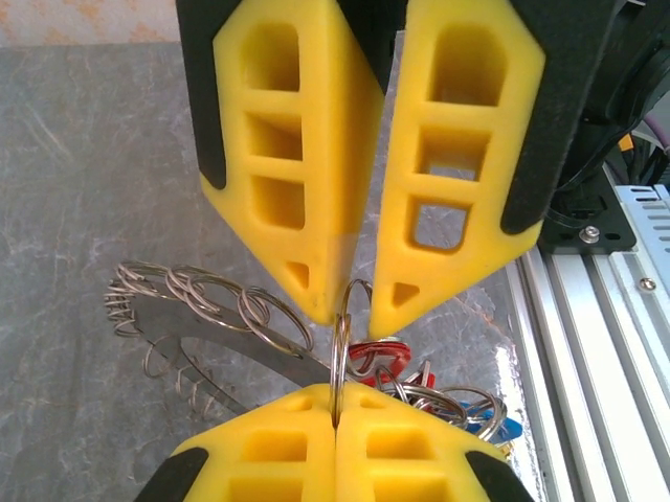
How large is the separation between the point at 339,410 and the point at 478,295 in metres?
0.25

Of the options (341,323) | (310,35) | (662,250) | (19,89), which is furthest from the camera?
(19,89)

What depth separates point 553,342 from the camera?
0.28m

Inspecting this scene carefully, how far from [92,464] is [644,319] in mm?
370

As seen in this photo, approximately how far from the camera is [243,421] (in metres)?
0.07

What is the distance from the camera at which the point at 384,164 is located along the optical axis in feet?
1.25

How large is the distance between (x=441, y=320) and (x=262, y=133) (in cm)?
24.3

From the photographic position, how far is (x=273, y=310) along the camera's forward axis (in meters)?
0.30

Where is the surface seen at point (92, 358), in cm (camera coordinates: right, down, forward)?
(-16.8, 7.5, 28.9)

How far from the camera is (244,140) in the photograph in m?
0.07

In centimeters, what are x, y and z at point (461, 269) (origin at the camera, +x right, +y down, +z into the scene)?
(2.2, 0.3, 7.0)

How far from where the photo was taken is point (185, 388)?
10.73 inches

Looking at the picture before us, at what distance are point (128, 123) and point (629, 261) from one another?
493 mm

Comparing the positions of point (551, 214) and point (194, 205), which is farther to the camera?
point (194, 205)

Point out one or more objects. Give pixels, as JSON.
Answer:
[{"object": "keyring", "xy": [337, 350]}, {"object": "flat metal blade", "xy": [249, 343]}, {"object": "blue tag", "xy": [511, 429]}]

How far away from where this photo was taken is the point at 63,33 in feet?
2.04

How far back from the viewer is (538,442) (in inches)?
9.46

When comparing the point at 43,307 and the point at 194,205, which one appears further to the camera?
the point at 194,205
